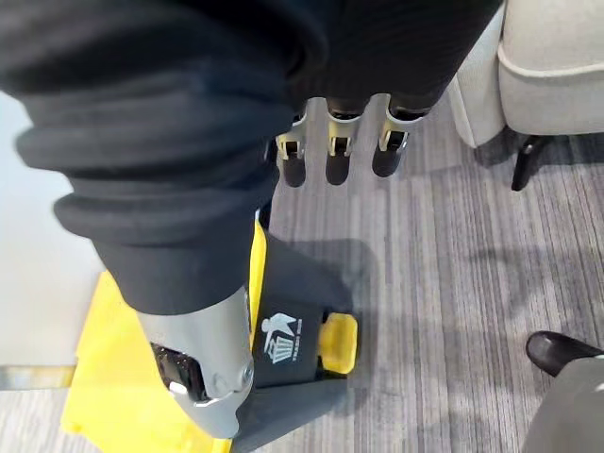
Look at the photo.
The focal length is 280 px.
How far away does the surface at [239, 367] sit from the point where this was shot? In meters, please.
0.079
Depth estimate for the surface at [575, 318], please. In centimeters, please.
49.6
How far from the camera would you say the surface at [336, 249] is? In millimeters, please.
774
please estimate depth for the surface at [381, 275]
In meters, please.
0.682
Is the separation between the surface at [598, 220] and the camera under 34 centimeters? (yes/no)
no
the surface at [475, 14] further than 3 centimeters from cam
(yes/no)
yes
